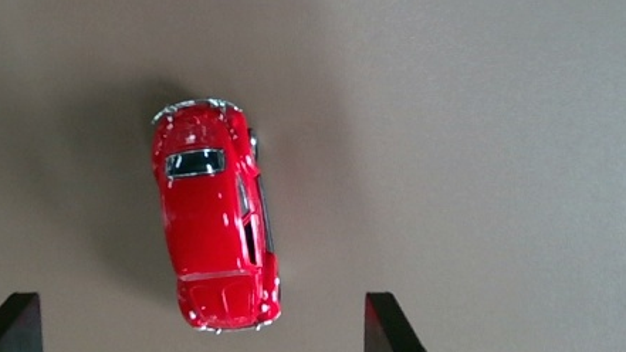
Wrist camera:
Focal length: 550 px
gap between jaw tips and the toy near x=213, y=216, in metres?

0.067 meters.

